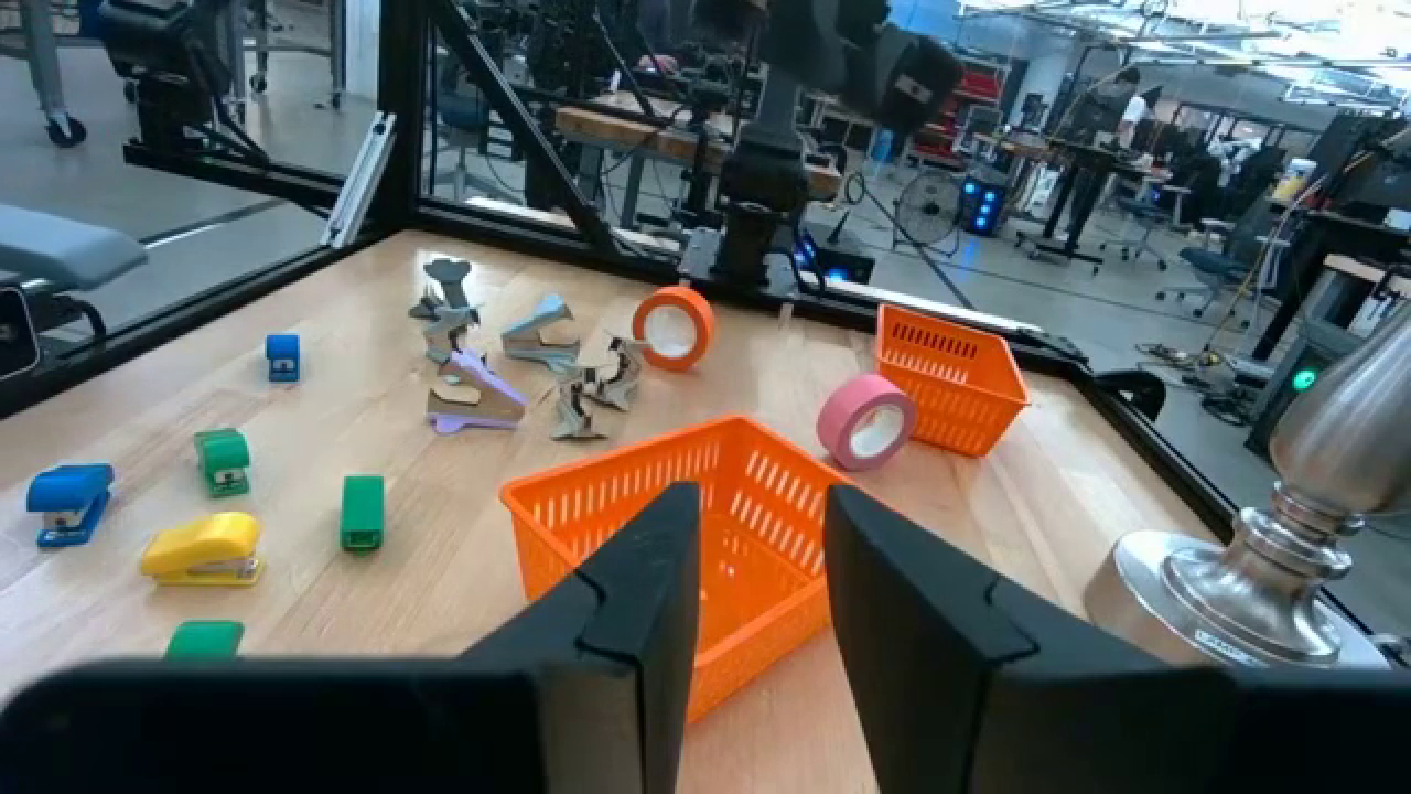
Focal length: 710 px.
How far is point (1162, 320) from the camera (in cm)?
367.6
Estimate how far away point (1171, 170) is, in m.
3.769
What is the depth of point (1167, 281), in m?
4.042
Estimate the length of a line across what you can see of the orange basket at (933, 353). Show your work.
Real size: about 10.9 cm
Edges: (875, 364), (1024, 407)
Size in pixels = sqrt((1024 - 875)^2 + (407 - 364)^2) = 155 px
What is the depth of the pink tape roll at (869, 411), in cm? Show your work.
Real size: about 5.9 cm
Edges: (832, 454), (898, 389)
Size in pixels = sqrt((898 - 832)^2 + (454 - 389)^2) = 93 px
Depth = focal length * real size / size in pixels = 710 * 5.9 / 93 = 45.0 cm
